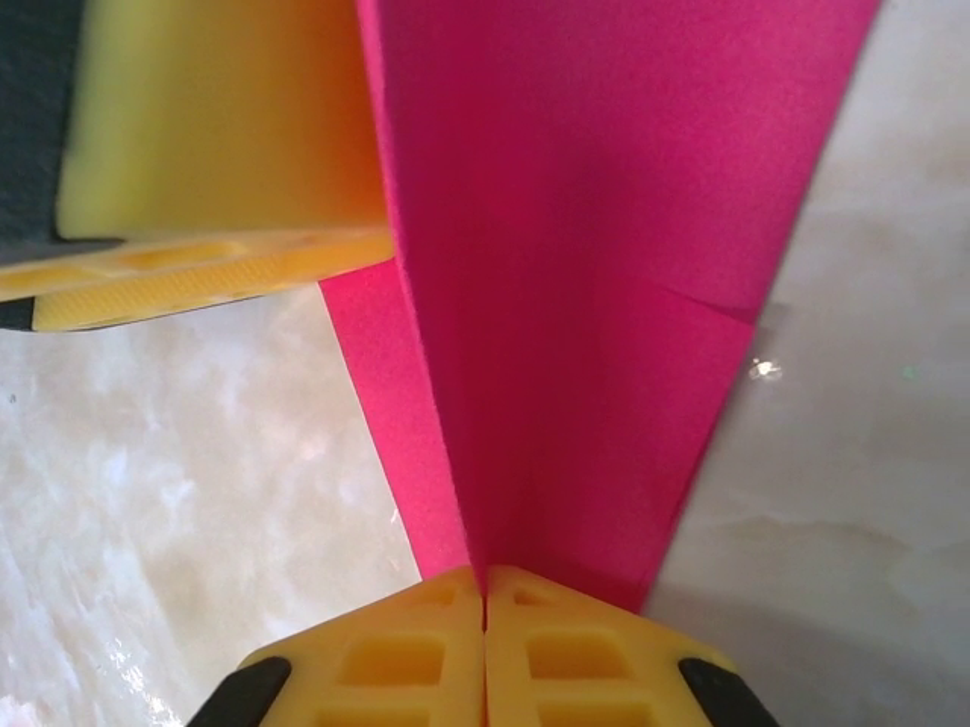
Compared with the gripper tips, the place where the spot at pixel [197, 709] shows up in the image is lower.
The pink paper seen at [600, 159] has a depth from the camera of 8.7 cm.
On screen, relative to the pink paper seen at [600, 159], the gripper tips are lower.
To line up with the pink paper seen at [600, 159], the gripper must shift right.
